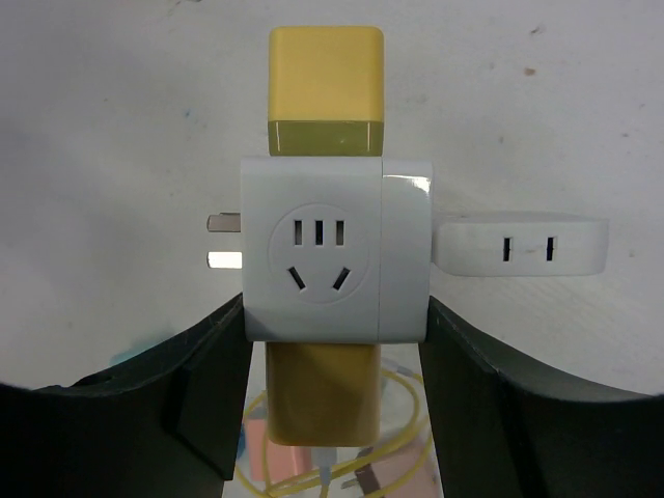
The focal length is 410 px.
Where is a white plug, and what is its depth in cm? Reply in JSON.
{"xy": [488, 244], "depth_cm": 11.6}
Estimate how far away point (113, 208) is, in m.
0.33
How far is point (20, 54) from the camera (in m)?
0.35
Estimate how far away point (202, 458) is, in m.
0.09
